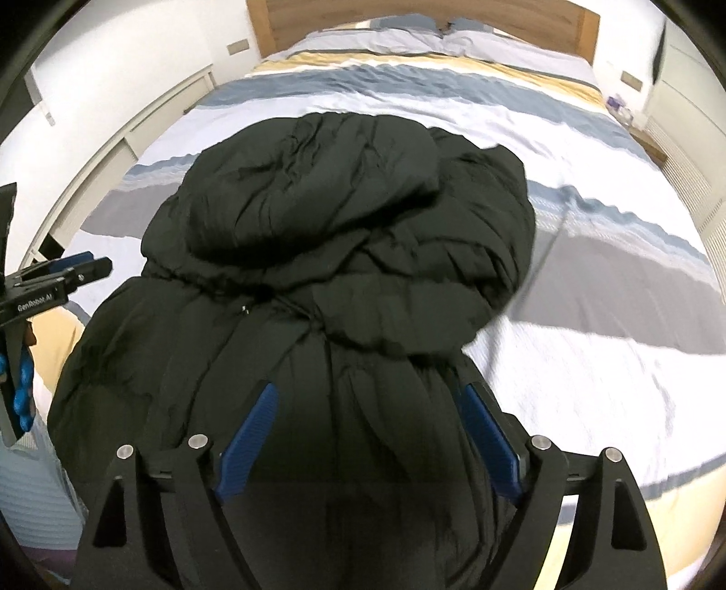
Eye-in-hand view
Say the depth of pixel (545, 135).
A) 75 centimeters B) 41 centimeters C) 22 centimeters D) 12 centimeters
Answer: B
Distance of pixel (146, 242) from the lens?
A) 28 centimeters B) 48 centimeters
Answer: A
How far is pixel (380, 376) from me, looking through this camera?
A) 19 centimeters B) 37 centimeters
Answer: A
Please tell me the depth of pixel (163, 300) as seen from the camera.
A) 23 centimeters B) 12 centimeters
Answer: A
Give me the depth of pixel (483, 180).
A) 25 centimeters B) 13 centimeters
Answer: A
